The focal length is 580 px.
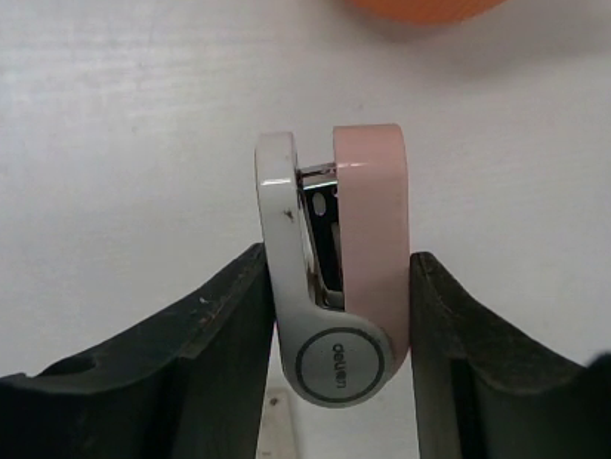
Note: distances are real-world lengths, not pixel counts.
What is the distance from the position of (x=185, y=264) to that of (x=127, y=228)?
3.1cm

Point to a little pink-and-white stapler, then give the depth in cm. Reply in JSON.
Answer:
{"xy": [355, 231], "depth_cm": 12.6}

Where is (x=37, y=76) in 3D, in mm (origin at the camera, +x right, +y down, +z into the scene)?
(-122, -71, 273)

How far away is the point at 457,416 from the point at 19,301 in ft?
0.824

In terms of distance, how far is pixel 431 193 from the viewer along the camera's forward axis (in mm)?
290

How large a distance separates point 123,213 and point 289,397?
4.60 inches

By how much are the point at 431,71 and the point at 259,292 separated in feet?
0.671

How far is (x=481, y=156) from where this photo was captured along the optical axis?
0.957 ft

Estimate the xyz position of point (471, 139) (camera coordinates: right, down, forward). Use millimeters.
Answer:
(86, -46, 291)

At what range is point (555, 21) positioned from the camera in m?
0.294

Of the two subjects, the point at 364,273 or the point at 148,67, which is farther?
the point at 148,67

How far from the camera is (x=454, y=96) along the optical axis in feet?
0.951

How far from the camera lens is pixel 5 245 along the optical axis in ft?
0.897

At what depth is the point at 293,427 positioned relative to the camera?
0.285 m

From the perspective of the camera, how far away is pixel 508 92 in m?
0.292

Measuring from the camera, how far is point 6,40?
0.271m

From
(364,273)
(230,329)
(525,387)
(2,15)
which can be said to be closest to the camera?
(525,387)

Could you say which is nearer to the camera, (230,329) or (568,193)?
(230,329)
